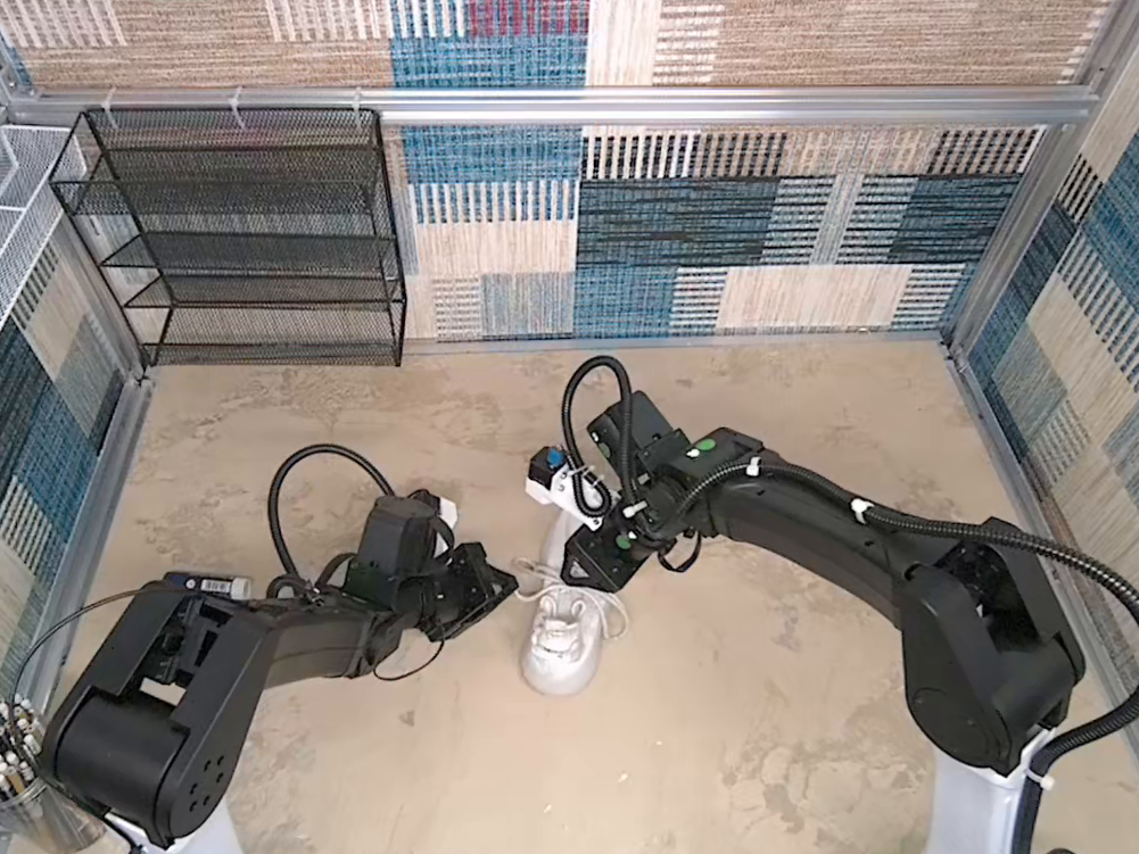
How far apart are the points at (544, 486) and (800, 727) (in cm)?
36.5
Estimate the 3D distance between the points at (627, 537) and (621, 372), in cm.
15.2
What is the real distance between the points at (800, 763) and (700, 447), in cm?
38.2
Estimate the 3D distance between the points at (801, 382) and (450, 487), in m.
0.506
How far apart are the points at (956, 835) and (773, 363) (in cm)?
71.0
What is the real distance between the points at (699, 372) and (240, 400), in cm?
63.1
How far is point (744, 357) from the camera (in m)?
1.216
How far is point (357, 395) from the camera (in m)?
1.180
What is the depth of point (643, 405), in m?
0.759
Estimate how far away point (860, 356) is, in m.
1.223
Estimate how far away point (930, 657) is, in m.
0.514
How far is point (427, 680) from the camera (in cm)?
92.4
